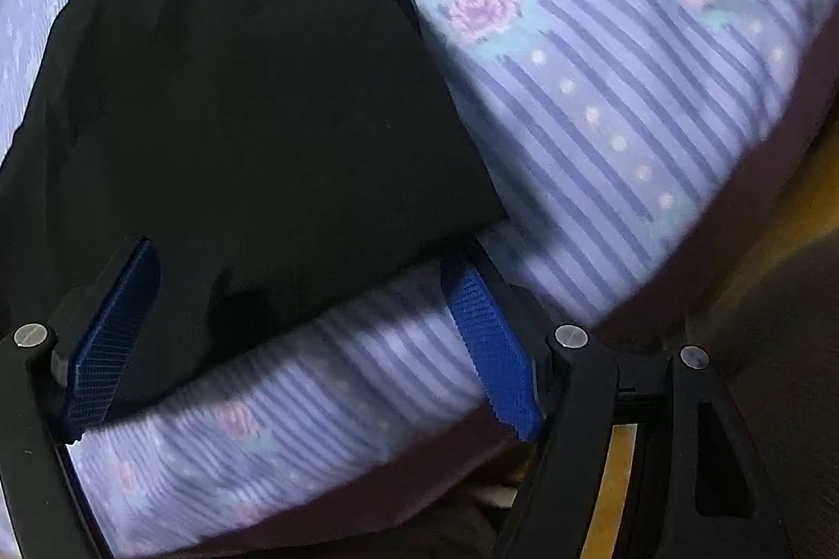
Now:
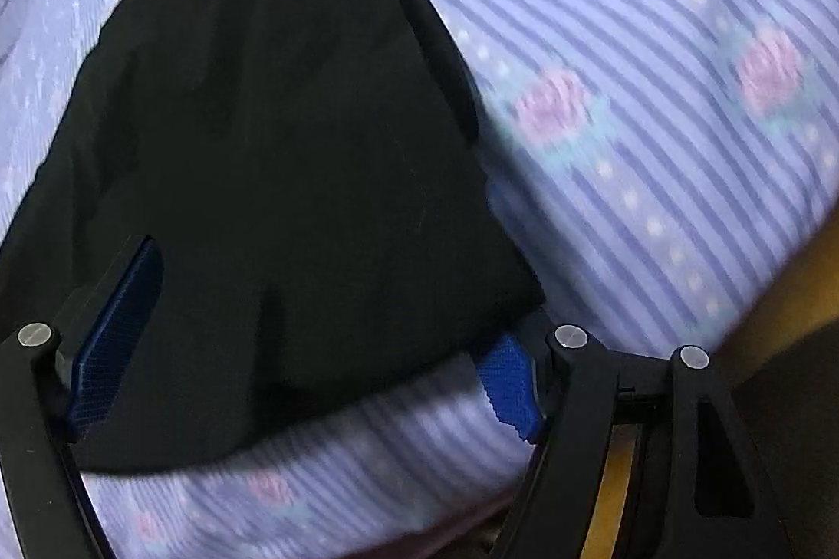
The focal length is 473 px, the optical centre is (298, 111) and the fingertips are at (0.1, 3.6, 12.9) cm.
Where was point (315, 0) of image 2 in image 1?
out of view
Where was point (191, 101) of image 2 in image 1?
[152, 40]
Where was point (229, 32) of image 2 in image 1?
out of view
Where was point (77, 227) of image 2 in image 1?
[50, 180]
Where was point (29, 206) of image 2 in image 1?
[7, 171]
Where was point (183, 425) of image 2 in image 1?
[149, 356]
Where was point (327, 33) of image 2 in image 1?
out of view
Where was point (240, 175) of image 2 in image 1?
[195, 99]
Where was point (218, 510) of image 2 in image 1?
[191, 450]
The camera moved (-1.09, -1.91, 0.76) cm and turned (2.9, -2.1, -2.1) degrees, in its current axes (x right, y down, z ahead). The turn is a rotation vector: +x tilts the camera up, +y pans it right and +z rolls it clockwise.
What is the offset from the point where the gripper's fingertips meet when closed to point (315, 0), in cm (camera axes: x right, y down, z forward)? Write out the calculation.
Match in image 1: out of view, so can't triangulate
Depth by eye ≈ 16.5 cm
Right of the camera = (x - centre x) · depth / focal length = (315 - 298) · 16.5 / 473 = 0.6 cm
Down from the camera = (y - centre y) · depth / focal length = (0 - 111) · 16.5 / 473 = -3.9 cm
Offset = (right, down, depth) - fingertips = (0.6, -3.9, 16.5) - (0.1, 3.6, 12.9) = (0.5, -7.5, 3.6) cm
Between the fingers? no
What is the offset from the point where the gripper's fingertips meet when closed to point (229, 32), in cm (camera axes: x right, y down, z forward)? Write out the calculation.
Match in image 1: out of view, so can't triangulate
Depth by eye ≈ 18.8 cm
Right of the camera = (x - centre x) · depth / focal length = (229 - 298) · 18.8 / 473 = -2.7 cm
Down from the camera = (y - centre y) · depth / focal length = (32 - 111) · 18.8 / 473 = -3.1 cm
Offset = (right, down, depth) - fingertips = (-2.7, -3.1, 18.8) - (0.1, 3.6, 12.9) = (-2.8, -6.7, 5.9) cm
Between the fingers? no
